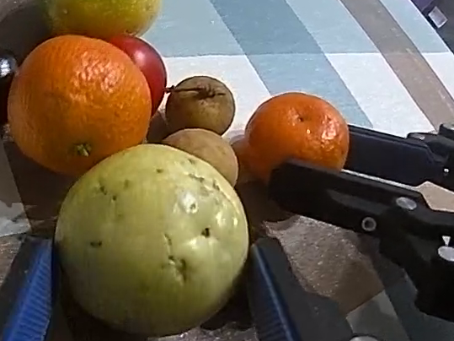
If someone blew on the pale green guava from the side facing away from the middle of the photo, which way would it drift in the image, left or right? Right
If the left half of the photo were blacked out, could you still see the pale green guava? No
